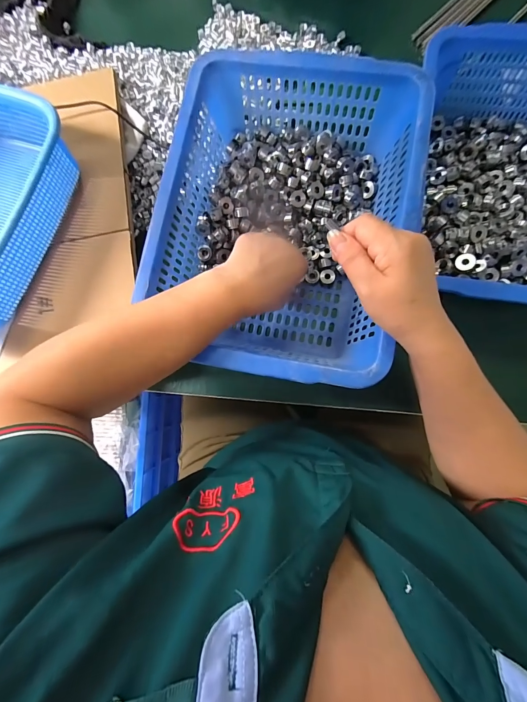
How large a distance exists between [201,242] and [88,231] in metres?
0.143

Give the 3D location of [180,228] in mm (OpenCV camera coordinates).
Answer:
(-100, -147, 371)

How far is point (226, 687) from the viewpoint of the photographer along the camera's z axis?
0.409ft

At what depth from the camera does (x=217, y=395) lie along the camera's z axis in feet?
1.396

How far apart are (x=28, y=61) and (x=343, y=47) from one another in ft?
1.574

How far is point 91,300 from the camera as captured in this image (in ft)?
1.210

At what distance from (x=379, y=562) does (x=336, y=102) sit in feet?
1.538

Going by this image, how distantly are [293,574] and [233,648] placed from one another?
0.133ft

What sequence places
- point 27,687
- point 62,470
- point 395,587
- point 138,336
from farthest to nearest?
point 138,336 > point 62,470 > point 395,587 > point 27,687

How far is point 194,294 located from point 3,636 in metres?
0.240

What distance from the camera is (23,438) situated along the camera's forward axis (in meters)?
0.213

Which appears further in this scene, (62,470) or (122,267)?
(122,267)

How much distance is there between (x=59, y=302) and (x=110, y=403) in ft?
0.593

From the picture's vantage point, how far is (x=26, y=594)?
5.98 inches

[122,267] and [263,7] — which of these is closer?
[122,267]

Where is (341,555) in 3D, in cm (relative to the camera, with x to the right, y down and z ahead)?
(5.0, 13.3, 20.1)

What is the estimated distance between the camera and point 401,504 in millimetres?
233

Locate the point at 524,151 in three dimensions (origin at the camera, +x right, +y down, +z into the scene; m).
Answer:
(0.331, -0.253, 0.390)

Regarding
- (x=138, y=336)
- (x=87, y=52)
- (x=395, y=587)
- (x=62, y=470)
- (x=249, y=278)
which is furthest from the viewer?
(x=87, y=52)

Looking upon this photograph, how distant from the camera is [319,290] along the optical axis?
41.7 centimetres

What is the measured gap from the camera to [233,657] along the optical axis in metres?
0.132

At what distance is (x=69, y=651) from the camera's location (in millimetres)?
138
